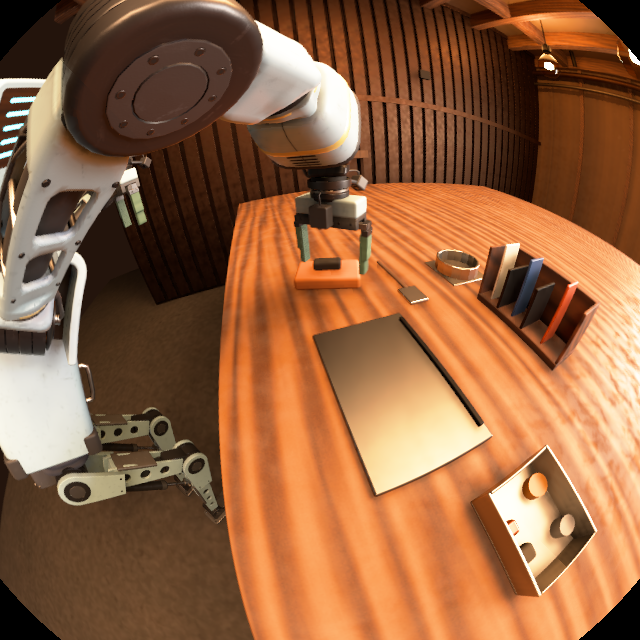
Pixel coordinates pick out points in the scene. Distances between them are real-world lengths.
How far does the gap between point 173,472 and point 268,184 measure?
210.6 centimetres

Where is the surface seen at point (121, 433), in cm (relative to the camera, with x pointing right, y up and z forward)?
(-66.2, -37.8, 57.8)

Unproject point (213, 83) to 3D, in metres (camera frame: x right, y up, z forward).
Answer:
(-0.048, 0.108, 0.068)

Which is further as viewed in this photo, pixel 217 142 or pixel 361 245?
pixel 217 142

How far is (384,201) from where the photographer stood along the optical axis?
113.5 centimetres

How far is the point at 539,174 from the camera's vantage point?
2323mm

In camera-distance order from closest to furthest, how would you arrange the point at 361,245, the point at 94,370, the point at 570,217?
the point at 361,245 → the point at 94,370 → the point at 570,217

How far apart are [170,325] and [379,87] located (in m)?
2.907

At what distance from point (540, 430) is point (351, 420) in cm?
26.6

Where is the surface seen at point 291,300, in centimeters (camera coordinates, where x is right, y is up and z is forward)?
(-5.8, 3.9, 49.9)

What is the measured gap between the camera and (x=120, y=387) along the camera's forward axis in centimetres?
140.9

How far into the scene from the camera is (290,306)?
0.483 meters

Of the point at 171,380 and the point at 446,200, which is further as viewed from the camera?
the point at 171,380

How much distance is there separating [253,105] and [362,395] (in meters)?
0.314

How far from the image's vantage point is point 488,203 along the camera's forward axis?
46.36 inches

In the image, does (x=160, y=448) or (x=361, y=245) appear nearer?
(x=361, y=245)

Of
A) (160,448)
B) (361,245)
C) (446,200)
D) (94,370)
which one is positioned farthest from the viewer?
(94,370)

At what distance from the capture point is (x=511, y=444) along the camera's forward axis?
215 mm

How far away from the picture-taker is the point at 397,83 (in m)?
1.495

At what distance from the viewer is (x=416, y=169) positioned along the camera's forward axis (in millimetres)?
2094

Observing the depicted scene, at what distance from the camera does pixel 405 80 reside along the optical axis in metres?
1.469

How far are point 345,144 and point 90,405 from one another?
2.264m

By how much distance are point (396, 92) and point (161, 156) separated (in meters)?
2.206
